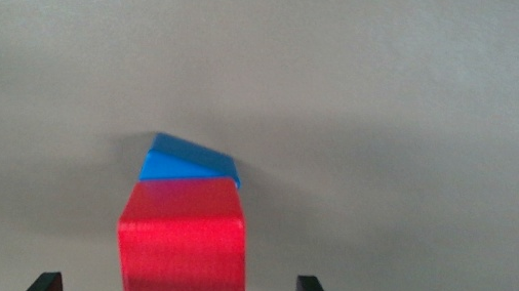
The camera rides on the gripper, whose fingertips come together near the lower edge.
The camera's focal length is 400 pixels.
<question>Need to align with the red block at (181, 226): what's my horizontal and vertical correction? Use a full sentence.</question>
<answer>The sideways and vertical offset from the gripper's axis to the red block at (181, 226) is 0 mm to the left and 28 mm up.</answer>
